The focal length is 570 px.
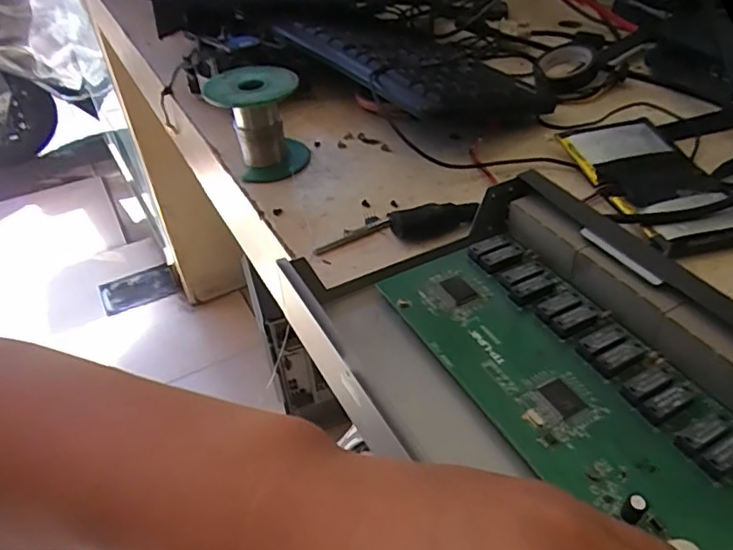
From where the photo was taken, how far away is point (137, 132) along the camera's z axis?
39.97 inches

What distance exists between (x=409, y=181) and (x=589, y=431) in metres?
0.23

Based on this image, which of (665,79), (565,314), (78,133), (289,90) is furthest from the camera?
(78,133)

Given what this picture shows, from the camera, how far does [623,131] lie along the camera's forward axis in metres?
0.43

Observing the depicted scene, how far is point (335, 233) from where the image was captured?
381mm

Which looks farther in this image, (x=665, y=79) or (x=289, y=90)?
(x=665, y=79)

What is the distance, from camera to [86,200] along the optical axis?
179.1cm

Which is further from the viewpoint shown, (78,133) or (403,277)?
(78,133)

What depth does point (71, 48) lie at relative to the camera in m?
1.57

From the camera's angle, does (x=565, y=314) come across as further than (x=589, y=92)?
No

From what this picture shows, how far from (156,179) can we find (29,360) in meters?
0.96

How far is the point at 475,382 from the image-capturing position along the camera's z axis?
27.5 centimetres

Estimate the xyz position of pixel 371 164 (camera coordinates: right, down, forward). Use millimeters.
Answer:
(4, -88, 453)

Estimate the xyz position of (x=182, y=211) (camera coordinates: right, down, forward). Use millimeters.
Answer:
(-373, -129, 1190)

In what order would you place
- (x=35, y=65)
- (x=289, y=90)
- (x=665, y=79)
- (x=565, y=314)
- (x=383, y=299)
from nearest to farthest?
(x=565, y=314)
(x=383, y=299)
(x=289, y=90)
(x=665, y=79)
(x=35, y=65)

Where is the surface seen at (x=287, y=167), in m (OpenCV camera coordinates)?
(-0.061, -0.085, 0.453)

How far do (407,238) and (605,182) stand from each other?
0.16m

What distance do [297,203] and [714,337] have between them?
0.919 ft

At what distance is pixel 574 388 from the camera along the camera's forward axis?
26.6cm

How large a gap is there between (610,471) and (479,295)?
0.388 feet

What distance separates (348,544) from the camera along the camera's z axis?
0.14 meters

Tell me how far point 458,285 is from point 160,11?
47.6 cm

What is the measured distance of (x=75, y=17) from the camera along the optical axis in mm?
1419
